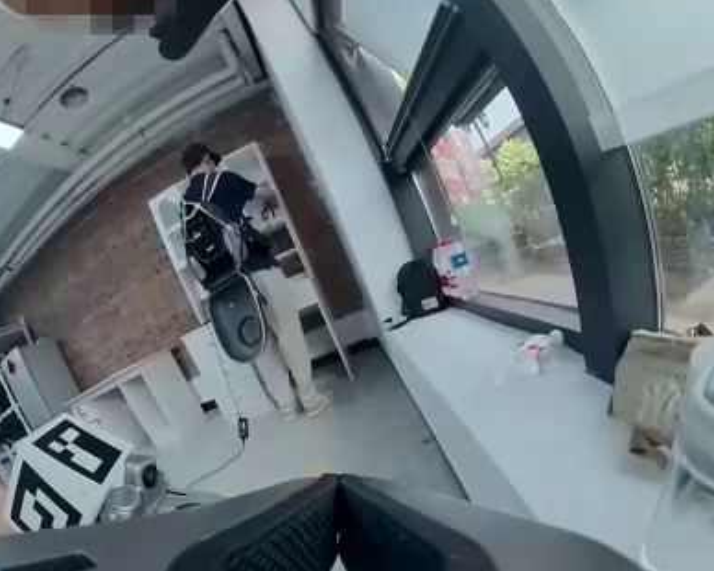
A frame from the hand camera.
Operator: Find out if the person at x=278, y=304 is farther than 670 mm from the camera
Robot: Yes
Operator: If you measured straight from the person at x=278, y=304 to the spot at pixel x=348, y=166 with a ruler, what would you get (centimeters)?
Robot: 80.9 cm
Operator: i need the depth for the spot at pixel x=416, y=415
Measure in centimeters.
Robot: Approximately 118.2 cm.
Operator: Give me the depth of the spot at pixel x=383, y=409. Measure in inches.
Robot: 52.6 in, roughly.
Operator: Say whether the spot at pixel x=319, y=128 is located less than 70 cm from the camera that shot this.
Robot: No
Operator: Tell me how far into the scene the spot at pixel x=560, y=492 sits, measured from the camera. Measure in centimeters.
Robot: Roughly 23.0 cm.
